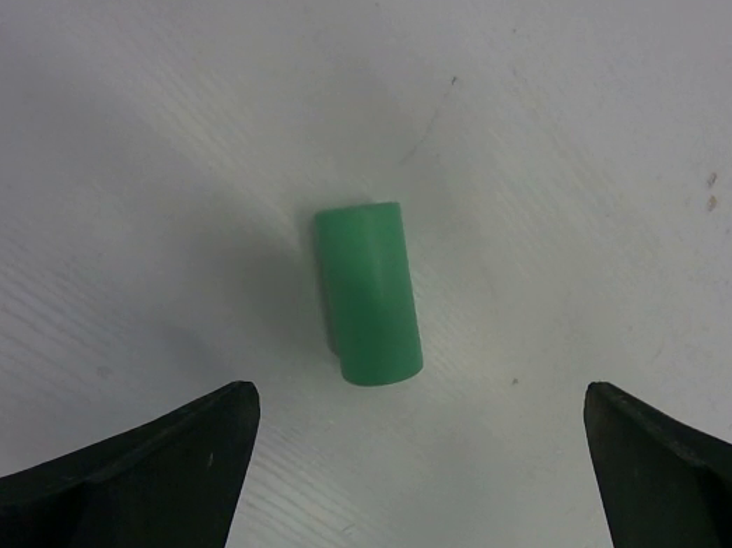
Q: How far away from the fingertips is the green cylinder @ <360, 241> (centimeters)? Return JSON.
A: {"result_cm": 6.1}
